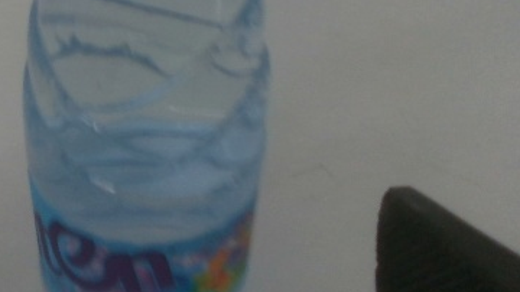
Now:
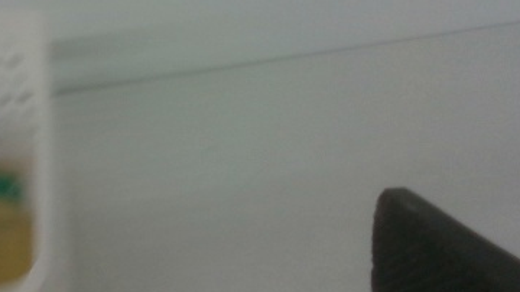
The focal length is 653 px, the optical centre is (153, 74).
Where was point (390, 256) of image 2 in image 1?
on the gripper
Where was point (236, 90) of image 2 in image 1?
out of view
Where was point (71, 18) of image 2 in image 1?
out of view
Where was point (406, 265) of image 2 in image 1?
on the gripper
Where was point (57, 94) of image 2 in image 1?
out of view
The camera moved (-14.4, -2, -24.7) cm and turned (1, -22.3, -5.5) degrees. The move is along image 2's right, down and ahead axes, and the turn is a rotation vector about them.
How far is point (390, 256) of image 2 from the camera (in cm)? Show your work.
In image 1: it moves with the camera, so can't triangulate
Depth ≈ 11.1 cm
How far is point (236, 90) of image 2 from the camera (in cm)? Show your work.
In image 1: out of view, so can't triangulate
Depth ≈ 61.1 cm
